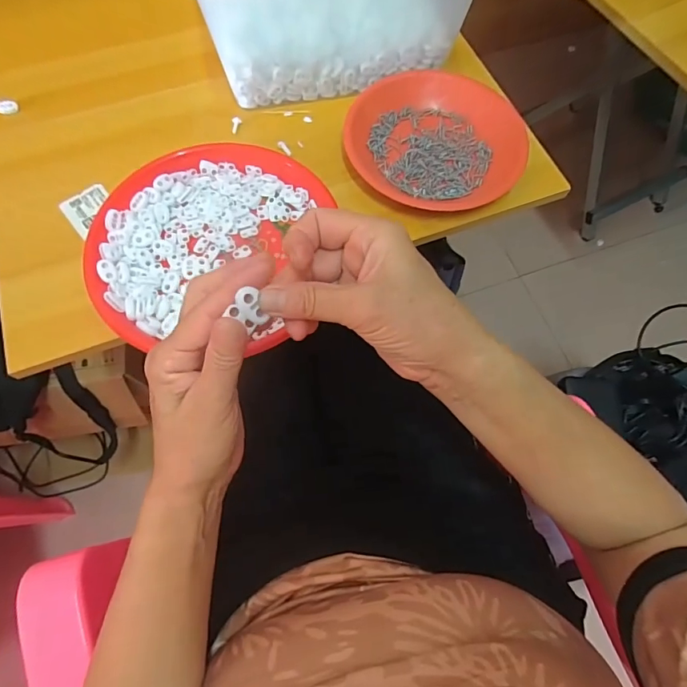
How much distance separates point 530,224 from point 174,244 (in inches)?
32.89

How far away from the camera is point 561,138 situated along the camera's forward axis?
3.631 feet

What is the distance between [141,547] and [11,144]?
47.5cm

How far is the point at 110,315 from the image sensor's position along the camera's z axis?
1.305 ft

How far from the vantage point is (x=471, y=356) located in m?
0.23

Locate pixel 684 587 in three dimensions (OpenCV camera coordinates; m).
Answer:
(0.187, 0.133, 0.243)

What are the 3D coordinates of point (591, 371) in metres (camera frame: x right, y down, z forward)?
(0.347, 0.040, 0.624)

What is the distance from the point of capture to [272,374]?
50.0 centimetres

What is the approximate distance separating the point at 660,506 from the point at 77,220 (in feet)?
1.83

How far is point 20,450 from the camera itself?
84.9 cm

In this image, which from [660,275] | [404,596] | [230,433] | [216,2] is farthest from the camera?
[660,275]

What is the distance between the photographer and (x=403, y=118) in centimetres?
50.9

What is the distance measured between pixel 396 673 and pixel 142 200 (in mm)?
450

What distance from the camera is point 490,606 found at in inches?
11.49

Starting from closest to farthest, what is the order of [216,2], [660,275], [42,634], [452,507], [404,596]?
[404,596], [42,634], [452,507], [216,2], [660,275]

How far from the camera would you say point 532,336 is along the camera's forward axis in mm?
988

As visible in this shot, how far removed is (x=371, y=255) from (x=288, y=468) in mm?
322

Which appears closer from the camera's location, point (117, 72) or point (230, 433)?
point (230, 433)

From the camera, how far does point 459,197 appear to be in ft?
1.54

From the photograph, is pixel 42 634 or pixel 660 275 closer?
pixel 42 634

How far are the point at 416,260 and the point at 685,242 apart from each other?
1103mm

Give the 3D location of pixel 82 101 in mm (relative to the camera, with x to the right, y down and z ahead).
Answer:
(-310, -287, 528)
